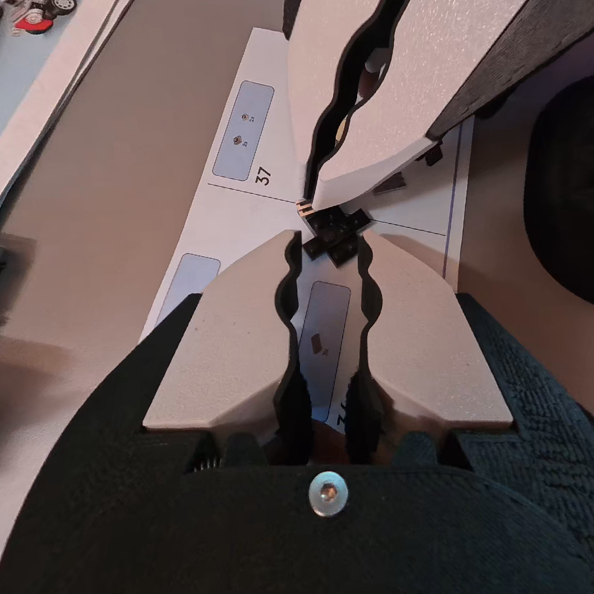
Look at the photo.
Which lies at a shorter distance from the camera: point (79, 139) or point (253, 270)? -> point (253, 270)
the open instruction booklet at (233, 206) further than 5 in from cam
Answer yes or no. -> yes
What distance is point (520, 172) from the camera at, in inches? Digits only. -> 6.1
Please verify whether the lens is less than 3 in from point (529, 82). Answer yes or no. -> no
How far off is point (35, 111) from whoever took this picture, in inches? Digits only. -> 6.5
